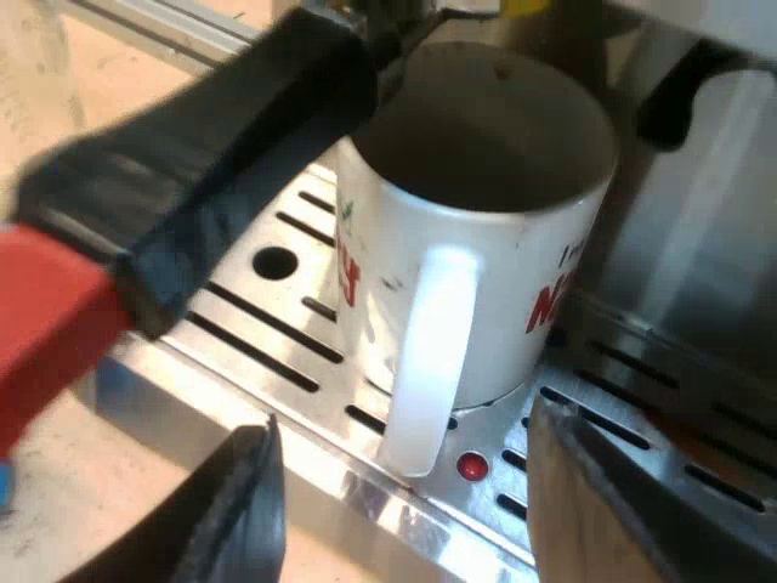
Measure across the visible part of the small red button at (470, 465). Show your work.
True size ≈ 1.0 cm
Edges: (461, 456), (484, 478)
Size in the image = √((484 − 461)² + (478 − 456)²) = 32 px
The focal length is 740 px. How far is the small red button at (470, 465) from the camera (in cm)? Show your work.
Depth = focal length × true size / size in the image = 740 × 1.0 / 32 = 23.1 cm
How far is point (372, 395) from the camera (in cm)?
26.4
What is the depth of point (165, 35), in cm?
45.1
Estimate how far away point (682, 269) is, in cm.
27.6
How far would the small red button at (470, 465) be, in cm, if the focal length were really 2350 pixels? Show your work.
Depth = focal length × true size / size in the image = 2350 × 1.0 / 32 = 73.4 cm
